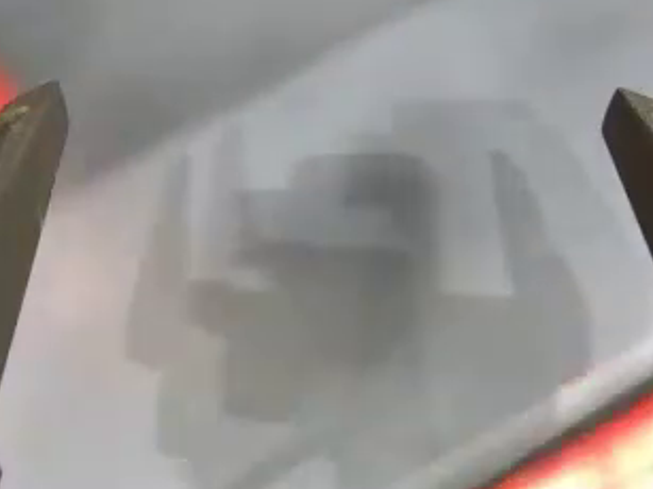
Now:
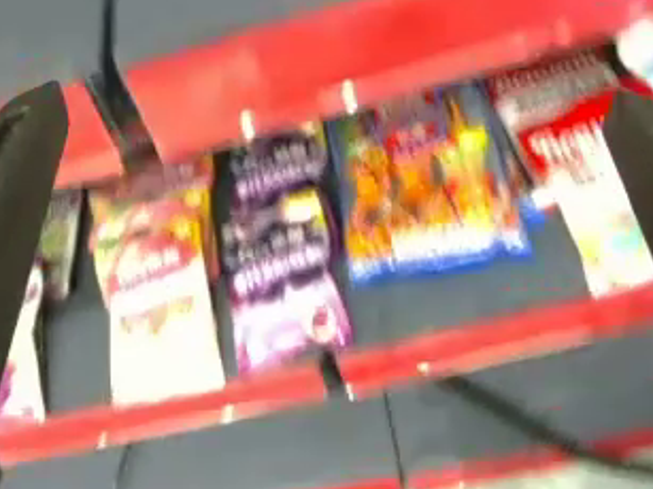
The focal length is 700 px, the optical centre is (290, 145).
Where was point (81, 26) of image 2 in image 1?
out of view
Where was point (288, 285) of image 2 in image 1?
out of view
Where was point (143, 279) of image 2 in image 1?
out of view
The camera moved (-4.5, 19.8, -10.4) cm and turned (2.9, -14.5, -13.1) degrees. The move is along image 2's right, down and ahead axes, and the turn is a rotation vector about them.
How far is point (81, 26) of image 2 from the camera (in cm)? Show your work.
In image 1: out of view, so can't triangulate
Depth by eye ≈ 31.1 cm
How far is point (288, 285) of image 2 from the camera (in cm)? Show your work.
In image 1: out of view, so can't triangulate
Depth by eye ≈ 64.1 cm
